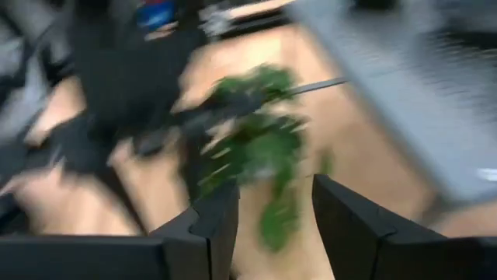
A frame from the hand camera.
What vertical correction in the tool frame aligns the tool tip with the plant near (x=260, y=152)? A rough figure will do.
4 cm down.
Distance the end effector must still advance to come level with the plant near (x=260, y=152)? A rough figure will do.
About 13 cm.
